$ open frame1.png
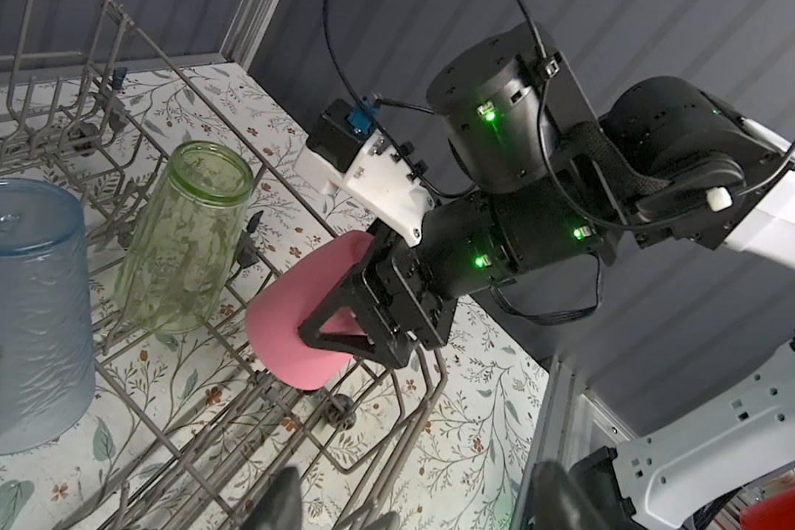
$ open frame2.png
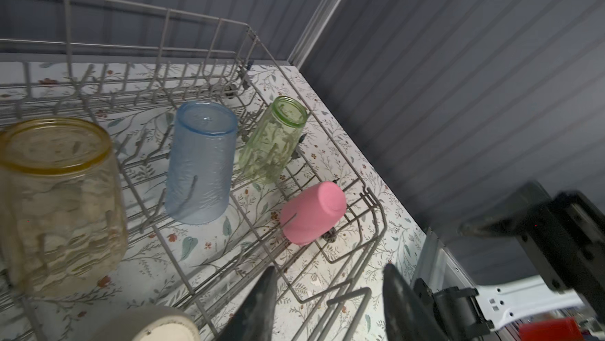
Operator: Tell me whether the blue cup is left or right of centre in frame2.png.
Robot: left
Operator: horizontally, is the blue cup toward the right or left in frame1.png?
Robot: left
